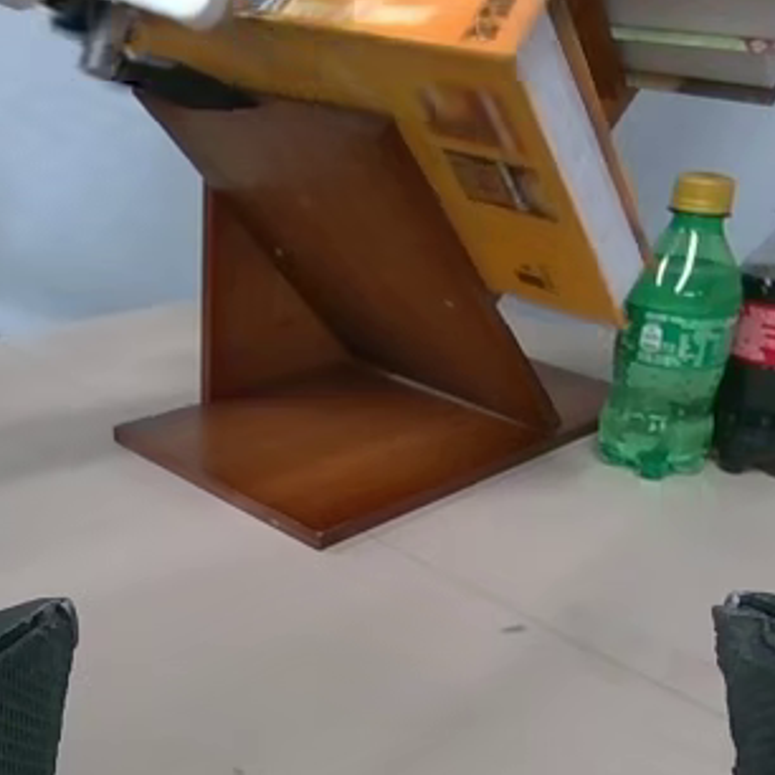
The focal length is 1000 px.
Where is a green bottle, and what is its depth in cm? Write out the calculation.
Location: (682, 310)
Edges: (645, 477), (710, 173)
Span in pixels = √((710 - 645)² + (477 - 173)²) = 311 px
True span ≈ 16.3 cm
Depth = focal length × true span / span in pixels = 1000 × 16.3 / 311 = 52.4 cm
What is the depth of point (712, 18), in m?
0.434
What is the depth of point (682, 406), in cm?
53.7
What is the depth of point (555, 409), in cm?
58.1
